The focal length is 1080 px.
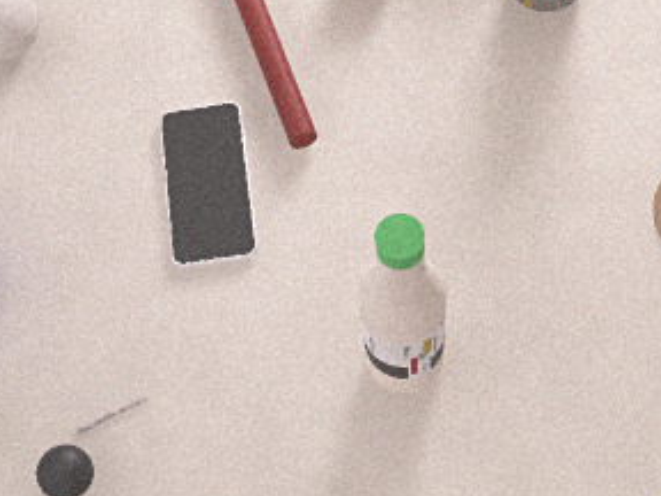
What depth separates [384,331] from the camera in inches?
28.06

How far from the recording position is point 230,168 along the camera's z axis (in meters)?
0.920

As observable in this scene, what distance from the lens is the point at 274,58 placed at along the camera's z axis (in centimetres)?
94.1

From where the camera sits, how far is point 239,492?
81.6 cm

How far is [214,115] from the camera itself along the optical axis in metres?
0.942

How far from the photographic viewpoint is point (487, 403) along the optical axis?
829 mm

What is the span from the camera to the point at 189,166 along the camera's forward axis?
0.924 metres

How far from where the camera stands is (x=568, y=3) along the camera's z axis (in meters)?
0.960

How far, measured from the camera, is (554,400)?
825 mm
